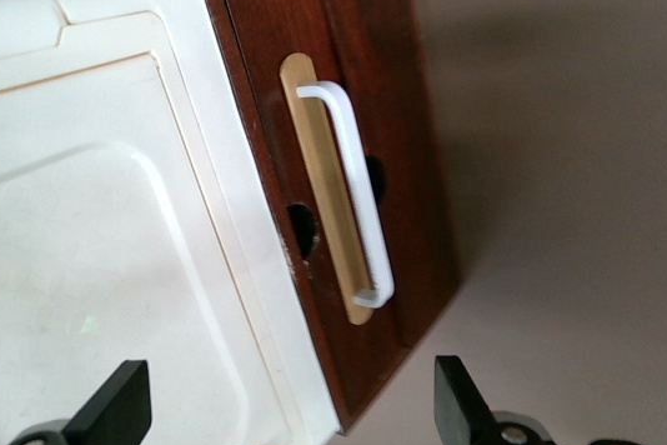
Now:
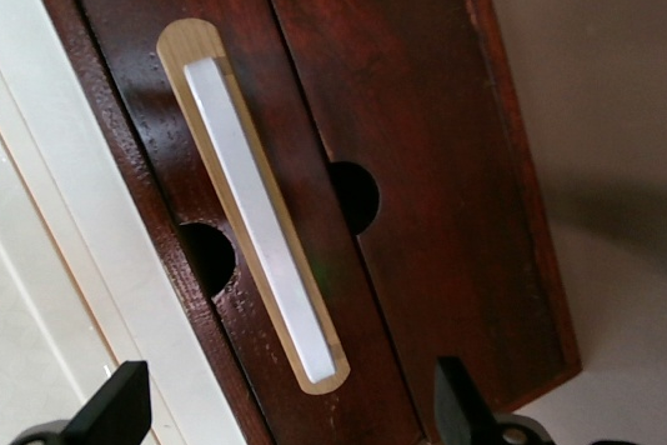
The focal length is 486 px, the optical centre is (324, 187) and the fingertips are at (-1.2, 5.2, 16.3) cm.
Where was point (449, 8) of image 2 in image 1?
[409, 59]
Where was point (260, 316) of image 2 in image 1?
[329, 271]
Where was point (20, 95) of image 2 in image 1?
[197, 104]
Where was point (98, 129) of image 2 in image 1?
[244, 132]
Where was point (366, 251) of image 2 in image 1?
[382, 217]
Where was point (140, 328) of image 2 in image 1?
[264, 291]
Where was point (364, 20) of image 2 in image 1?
[377, 63]
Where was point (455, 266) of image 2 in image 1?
[417, 224]
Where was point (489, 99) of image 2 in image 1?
[425, 115]
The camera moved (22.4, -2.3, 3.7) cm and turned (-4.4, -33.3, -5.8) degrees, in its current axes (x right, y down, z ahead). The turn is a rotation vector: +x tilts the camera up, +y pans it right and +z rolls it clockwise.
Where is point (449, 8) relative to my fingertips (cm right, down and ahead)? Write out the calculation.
Match in image 1: (409, 59)
Lens distortion: small
Corrected for the turn = (409, 59) rotated by (4.4, 33.3, 5.8) degrees = (813, -7)
Shift in x = 813 - 449 = 364 px
Pixels from centre = 813 - 324 = 489 px
Depth = (focal length * move right - pixels from centre * move ahead) / shift = (486 * 22.4 - 489 * 3.7) / 364 = (10886.4 - 1809.3) / 364 = 9077.1 / 364 = 24.9 cm
Right of the camera = (x - centre x) * depth / focal length = (449 - 324) * 24.9 / 486 = 6.4 cm
Down from the camera = (y - centre y) * depth / focal length = (8 - 187) * 24.9 / 486 = -9.2 cm
Offset = (right, down, depth) - fingertips = (6.4, -9.2, 24.9) - (-1.2, 5.2, 16.3) = (7.6, -14.4, 8.6) cm
Between the fingers? no
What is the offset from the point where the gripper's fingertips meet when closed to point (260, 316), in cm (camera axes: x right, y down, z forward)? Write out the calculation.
Match in image 1: (329, 271)
Lens distortion: small
Corrected for the turn = (329, 271) rotated by (4.4, 33.3, 5.8) degrees = (639, 261)
Shift in x = 639 - 260 = 379 px
Pixels from centre = 639 - 324 = 315 px
Depth = (focal length * move right - pixels from centre * move ahead) / shift = (486 * 22.4 - 315 * 3.7) / 379 = (10886.4 - 1165.5) / 379 = 9720.9 / 379 = 25.6 cm
Right of the camera = (x - centre x) * depth / focal length = (260 - 324) * 25.6 / 486 = -3.4 cm
Down from the camera = (y - centre y) * depth / focal length = (316 - 187) * 25.6 / 486 = 6.8 cm
Offset = (right, down, depth) - fingertips = (-3.4, 6.8, 25.6) - (-1.2, 5.2, 16.3) = (-2.2, 1.6, 9.3) cm
Between the fingers? no
